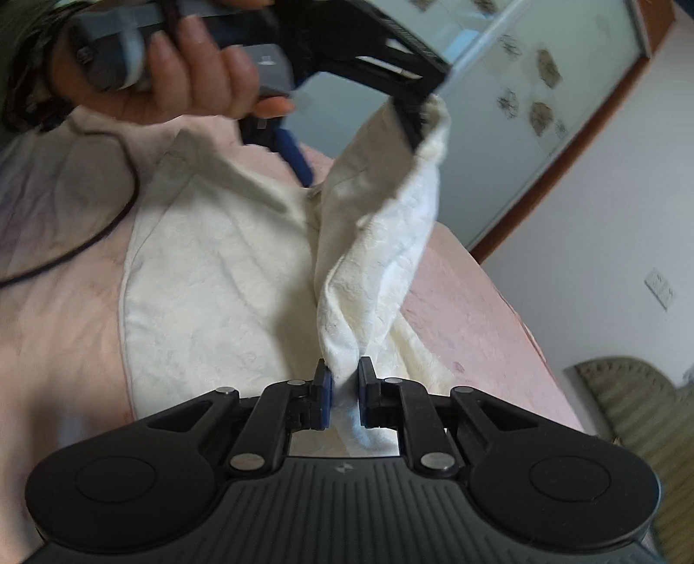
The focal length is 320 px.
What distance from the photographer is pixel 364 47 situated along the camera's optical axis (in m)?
0.147

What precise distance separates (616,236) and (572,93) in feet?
2.277

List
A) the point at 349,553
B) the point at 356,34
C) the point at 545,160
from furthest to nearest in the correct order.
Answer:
the point at 545,160, the point at 356,34, the point at 349,553

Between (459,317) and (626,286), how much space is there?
113.2 cm

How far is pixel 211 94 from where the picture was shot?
0.149 m

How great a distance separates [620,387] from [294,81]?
1.367 meters

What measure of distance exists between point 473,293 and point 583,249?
103.5 cm

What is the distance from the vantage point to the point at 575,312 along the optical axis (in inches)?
43.68

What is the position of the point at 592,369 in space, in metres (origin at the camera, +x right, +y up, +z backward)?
(0.947, -0.279, -0.994)

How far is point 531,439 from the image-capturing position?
60mm

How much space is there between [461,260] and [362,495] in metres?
0.577

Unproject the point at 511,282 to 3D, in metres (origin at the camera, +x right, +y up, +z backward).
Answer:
(0.732, 0.072, -1.352)

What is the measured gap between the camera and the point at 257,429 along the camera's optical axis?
2.75 inches

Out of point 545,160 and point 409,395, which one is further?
point 545,160

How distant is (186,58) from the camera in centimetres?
12.7

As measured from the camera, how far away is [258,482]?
0.170ft

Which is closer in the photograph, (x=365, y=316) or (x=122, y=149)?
(x=365, y=316)

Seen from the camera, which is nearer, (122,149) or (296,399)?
(296,399)

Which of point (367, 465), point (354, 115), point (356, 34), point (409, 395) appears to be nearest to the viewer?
point (367, 465)

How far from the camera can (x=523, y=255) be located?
1327mm

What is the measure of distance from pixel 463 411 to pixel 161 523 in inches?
2.94

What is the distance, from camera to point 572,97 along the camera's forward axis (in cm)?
103.1

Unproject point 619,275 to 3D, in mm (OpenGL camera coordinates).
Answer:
(1090, 94, -980)
